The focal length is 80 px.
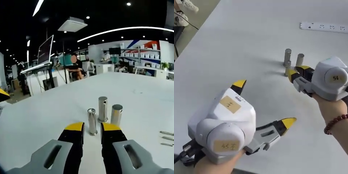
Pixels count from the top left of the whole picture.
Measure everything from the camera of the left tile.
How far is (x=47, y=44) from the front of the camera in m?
0.55

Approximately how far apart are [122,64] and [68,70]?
11.046 ft

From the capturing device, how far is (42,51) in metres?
0.62

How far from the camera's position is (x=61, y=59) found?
172.3 cm

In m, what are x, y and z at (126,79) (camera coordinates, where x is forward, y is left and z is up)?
(0.560, -0.318, 0.064)

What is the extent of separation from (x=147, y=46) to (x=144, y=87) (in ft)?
16.46

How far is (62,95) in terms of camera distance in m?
0.35

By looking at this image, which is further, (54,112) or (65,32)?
(65,32)

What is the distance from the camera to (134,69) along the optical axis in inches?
134.48

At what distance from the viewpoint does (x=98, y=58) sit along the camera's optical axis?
17.461 ft

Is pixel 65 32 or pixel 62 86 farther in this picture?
pixel 65 32

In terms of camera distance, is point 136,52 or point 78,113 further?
point 136,52

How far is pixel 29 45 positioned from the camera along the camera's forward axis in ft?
9.60

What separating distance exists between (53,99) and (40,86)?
1655 millimetres

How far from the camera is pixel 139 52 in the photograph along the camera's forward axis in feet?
11.46

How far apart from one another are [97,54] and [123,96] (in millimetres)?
5607

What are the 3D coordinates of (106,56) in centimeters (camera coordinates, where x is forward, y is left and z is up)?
(426.5, -117.6, 184.3)

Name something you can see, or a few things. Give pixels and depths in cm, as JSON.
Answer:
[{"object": "taller pin", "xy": [103, 108], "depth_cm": 15.7}, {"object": "shortest metal pin", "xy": [92, 119], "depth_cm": 12.6}, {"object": "thicker pin", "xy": [116, 114], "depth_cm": 11.8}]
